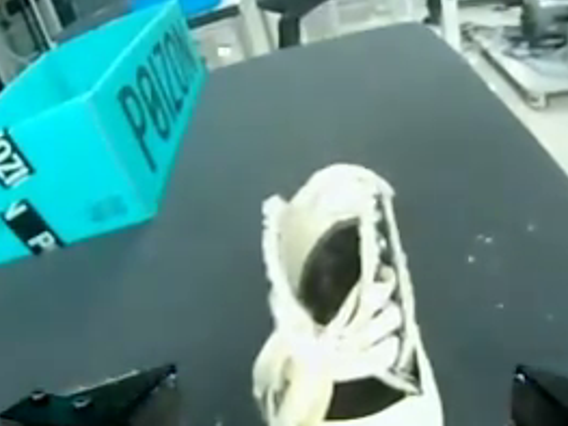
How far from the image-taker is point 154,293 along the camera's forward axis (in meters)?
0.40

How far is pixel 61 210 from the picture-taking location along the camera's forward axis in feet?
1.54

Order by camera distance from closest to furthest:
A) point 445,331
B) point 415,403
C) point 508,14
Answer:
point 415,403 → point 445,331 → point 508,14

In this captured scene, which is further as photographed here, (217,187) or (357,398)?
(217,187)

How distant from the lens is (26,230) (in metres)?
0.49

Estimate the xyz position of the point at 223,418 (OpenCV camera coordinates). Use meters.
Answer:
(-0.044, 0.137, 0.284)

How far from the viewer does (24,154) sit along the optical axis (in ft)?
1.39

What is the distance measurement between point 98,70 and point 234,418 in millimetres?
705

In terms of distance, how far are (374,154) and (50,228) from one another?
14.82 inches

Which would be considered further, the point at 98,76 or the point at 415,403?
the point at 98,76

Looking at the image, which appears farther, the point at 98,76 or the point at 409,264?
the point at 98,76

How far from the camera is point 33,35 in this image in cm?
319.7

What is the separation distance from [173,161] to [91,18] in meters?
1.30

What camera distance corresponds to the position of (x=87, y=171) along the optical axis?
0.44m

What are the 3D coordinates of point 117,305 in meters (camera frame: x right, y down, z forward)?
(-0.156, 0.085, 0.399)

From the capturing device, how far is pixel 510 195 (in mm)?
360

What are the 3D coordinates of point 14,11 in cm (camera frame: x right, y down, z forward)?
(-232.5, -165.4, 308.2)

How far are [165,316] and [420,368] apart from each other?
23.0 centimetres

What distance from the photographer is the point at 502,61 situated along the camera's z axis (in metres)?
1.93

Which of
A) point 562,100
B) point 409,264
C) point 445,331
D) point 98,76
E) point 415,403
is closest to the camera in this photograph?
point 415,403

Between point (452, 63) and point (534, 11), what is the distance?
188.7cm

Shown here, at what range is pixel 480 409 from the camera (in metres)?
0.23

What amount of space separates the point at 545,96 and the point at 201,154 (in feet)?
5.54
